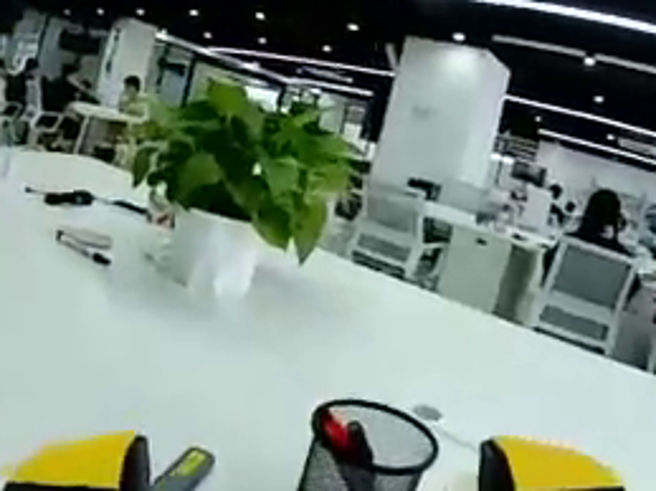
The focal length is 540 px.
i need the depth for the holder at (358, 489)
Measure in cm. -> 31 cm or so.
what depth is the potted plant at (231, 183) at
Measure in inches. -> 29 in.
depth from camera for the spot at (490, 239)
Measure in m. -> Roughly 3.22 m.
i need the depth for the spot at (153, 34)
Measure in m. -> I'd say 5.07 m.
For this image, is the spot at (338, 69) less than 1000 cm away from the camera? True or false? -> true
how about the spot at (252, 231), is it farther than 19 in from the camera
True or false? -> true
